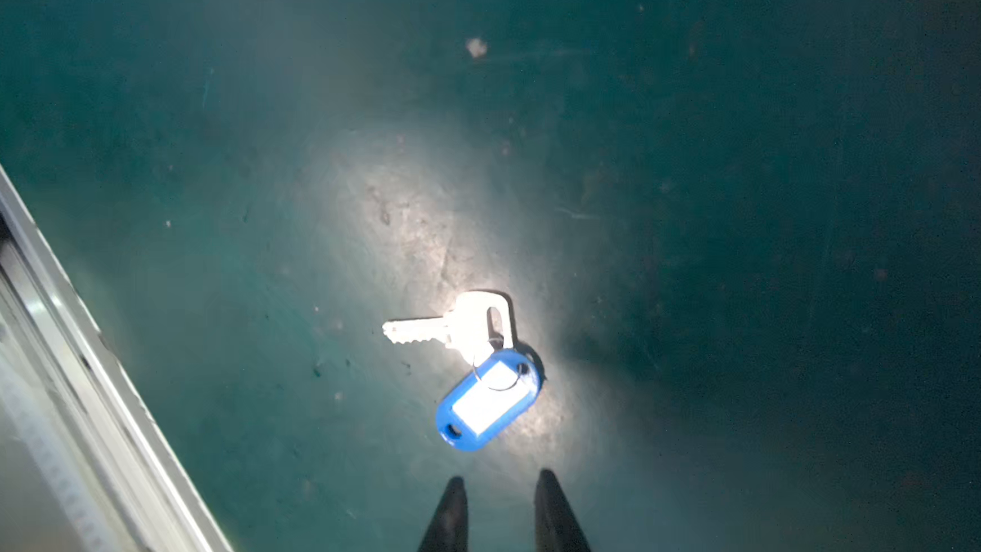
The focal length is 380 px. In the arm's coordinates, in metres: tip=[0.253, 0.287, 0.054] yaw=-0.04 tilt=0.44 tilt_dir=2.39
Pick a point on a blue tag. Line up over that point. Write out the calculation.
Blue tag: at (496, 392)
Spot straight below the gripper: (527, 412)
Offset right in the image ~ -0.011 m
Offset up in the image ~ 0.006 m
Image right, in the arm's axes = (cos(yaw), sin(yaw)) = (cos(-0.04), sin(-0.04)) = (0.999, -0.040)
Image up, in the arm's axes = (-sin(yaw), cos(yaw)) = (0.040, 0.999)
Move = offset right * image right + offset up * image up = -0.011 * (0.999, -0.040) + 0.006 * (0.040, 0.999) = (-0.011, 0.006) m
Goal = tip + move = (0.253, 0.287) + (-0.011, 0.006) = (0.242, 0.293) m
Distance to move = sqrt((-0.011)**2 + 0.006**2) = 0.013 m
Already lined up (within 0.02 m)? 0.013 < 0.02, so yes
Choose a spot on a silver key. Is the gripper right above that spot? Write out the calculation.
Silver key: at (459, 329)
Spot straight below the gripper: (527, 412)
Offset right in the image ~ -0.027 m
Offset up in the image ~ 0.024 m
Image right, in the arm's axes = (cos(yaw), sin(yaw)) = (cos(-0.04), sin(-0.04)) = (0.999, -0.040)
Image up, in the arm's axes = (-sin(yaw), cos(yaw)) = (0.040, 0.999)
Move = offset right * image right + offset up * image up = -0.027 * (0.999, -0.040) + 0.024 * (0.040, 0.999) = (-0.026, 0.025) m
Goal = tip + move = (0.253, 0.287) + (-0.026, 0.025) = (0.227, 0.312) m
Distance to move = sqrt((-0.026)**2 + 0.025**2) = 0.036 m
Lined up (within 0.02 m)? 0.036 >= 0.02, so no
